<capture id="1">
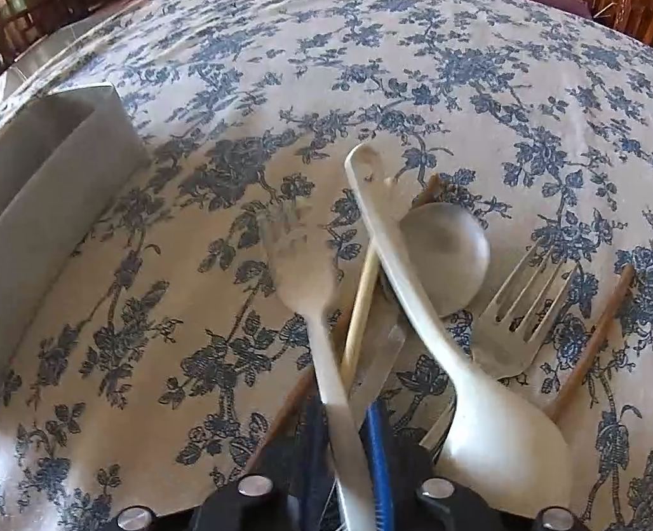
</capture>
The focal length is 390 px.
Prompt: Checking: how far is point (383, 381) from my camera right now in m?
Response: 0.136 metres.

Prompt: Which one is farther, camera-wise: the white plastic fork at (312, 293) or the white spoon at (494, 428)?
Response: The white plastic fork.

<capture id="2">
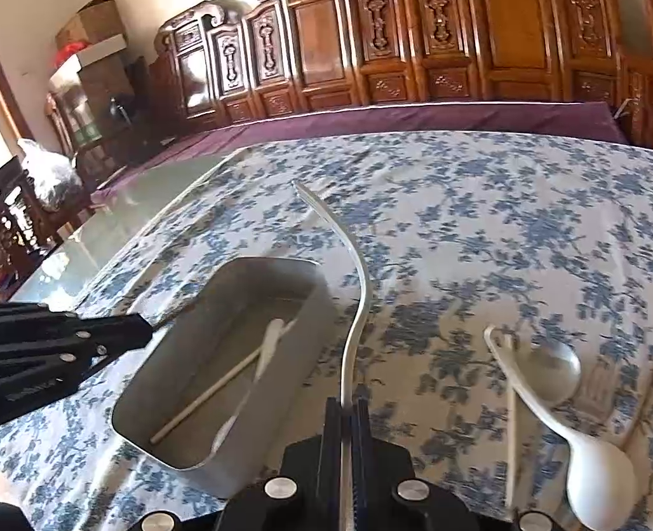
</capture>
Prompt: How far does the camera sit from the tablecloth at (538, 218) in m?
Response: 0.402 metres.

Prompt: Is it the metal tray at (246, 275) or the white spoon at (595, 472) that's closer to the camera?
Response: The white spoon.

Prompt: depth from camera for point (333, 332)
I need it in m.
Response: 0.352 metres.

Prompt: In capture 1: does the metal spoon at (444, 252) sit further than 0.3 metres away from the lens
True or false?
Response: False.

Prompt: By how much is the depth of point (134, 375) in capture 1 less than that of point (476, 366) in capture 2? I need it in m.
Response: 0.132 metres.

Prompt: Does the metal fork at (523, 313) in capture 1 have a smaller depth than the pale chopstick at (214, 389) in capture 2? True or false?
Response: True.

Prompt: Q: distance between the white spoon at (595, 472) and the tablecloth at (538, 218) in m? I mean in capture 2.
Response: 0.308 metres.

